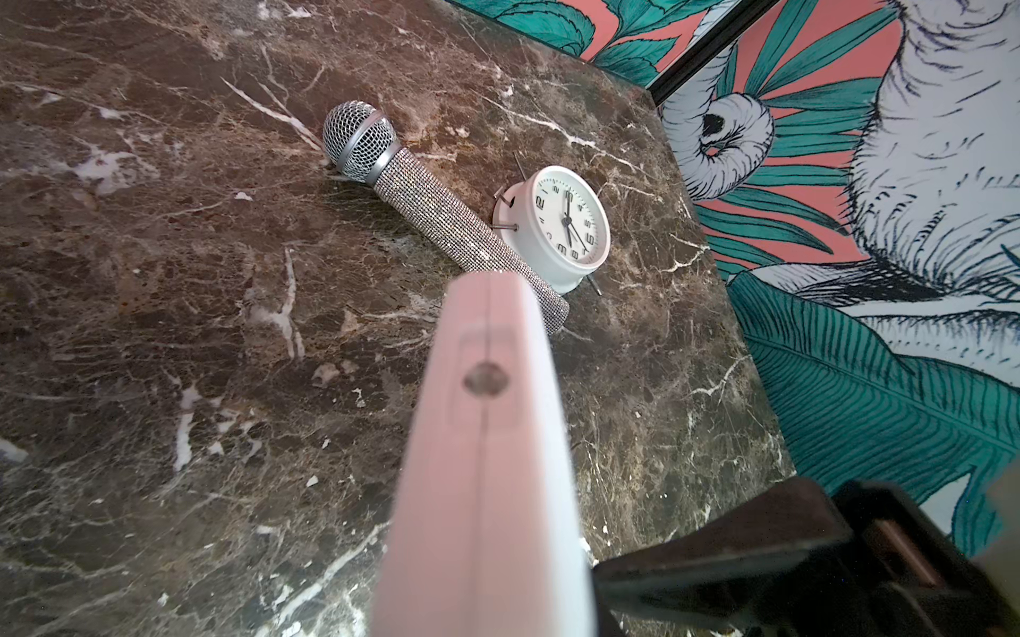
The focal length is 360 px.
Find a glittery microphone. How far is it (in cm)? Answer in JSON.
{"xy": [420, 203], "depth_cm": 27.0}
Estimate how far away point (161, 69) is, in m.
0.232
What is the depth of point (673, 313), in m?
0.484
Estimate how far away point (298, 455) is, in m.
0.211
